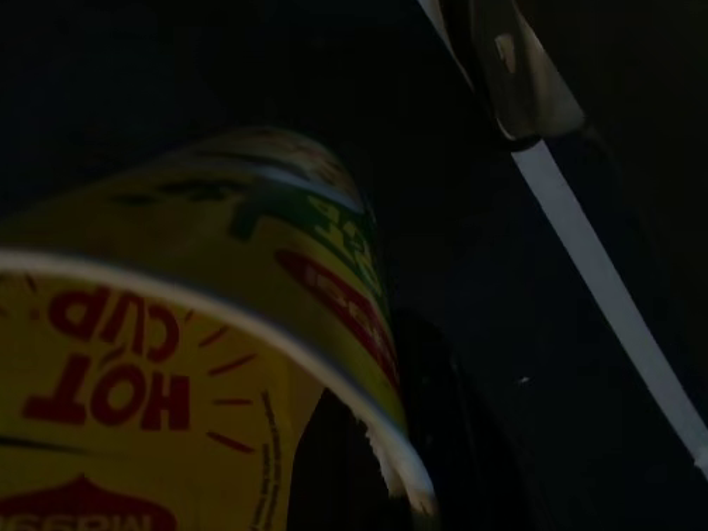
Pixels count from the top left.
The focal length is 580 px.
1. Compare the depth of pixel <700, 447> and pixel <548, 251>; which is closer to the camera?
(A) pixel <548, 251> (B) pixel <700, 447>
(A) pixel <548, 251>
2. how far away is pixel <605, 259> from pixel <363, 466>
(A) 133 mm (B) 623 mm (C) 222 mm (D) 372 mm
(B) 623 mm
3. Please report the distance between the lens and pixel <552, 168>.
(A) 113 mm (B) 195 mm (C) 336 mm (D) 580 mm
(D) 580 mm
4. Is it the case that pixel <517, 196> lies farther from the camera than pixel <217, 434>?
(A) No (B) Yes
(B) Yes
